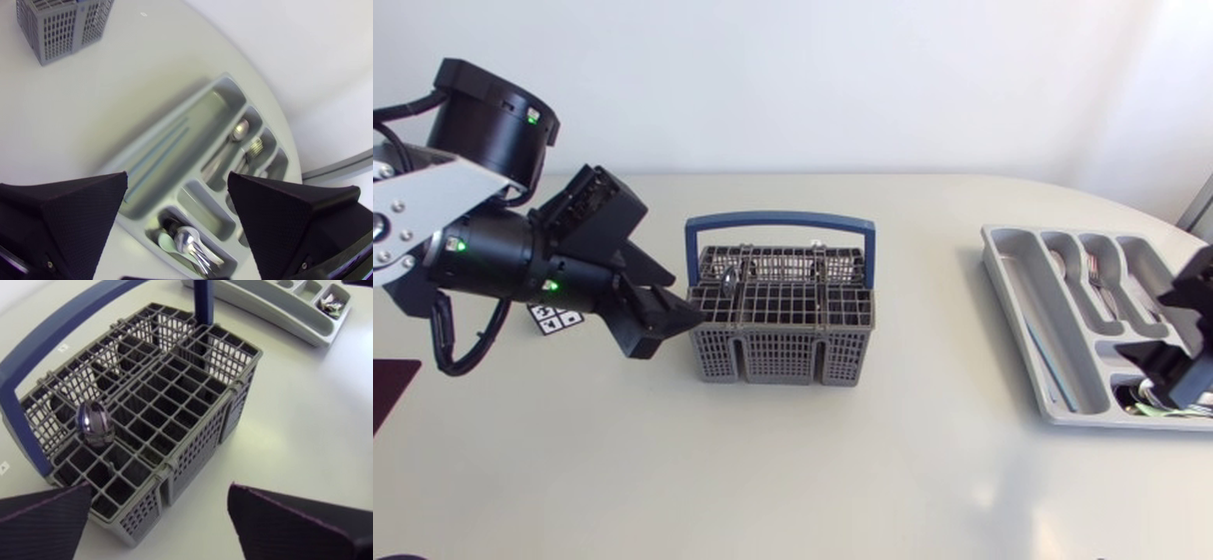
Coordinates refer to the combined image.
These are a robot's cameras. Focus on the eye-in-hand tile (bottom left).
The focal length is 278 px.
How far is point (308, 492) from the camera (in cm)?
29.1
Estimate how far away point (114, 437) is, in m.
0.21
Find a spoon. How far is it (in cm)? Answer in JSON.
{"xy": [95, 421], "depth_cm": 20.1}
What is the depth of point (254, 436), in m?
0.34
